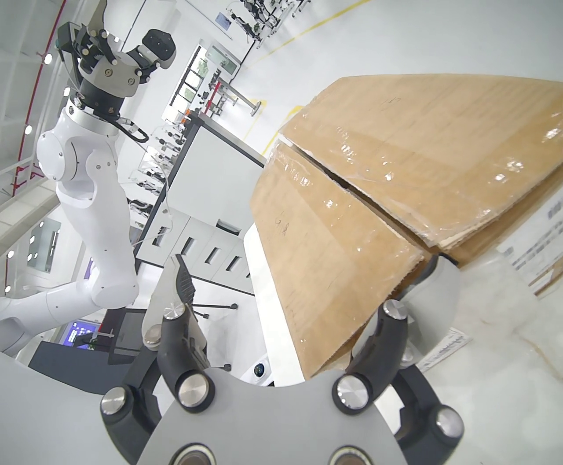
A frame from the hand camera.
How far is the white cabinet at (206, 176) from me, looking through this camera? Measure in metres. The depth at the white cabinet at (206, 176) is 0.901 metres.
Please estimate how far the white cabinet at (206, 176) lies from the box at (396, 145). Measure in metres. The white cabinet at (206, 176) and the box at (396, 145) sit about 0.858 metres from each other.
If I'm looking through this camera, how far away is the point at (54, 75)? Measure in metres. Along the camera's viewing axis, the point at (54, 75) is 3.427 metres out.
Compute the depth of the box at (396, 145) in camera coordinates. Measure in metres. Relative to the camera, the box at (396, 145) sits at a depth of 0.157 metres.
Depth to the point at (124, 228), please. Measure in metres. The distance from the camera to the point at (124, 228) comes out to 0.416 metres.
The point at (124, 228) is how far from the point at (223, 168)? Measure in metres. Between the point at (223, 168) and the point at (124, 228), the distance is 0.566 metres.
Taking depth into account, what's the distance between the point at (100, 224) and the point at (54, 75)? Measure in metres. The straight-line distance between the point at (100, 224) and the point at (54, 75) is 5.634 metres.
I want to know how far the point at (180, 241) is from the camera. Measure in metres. The distance from the camera to the point at (180, 241) is 1.019 metres.
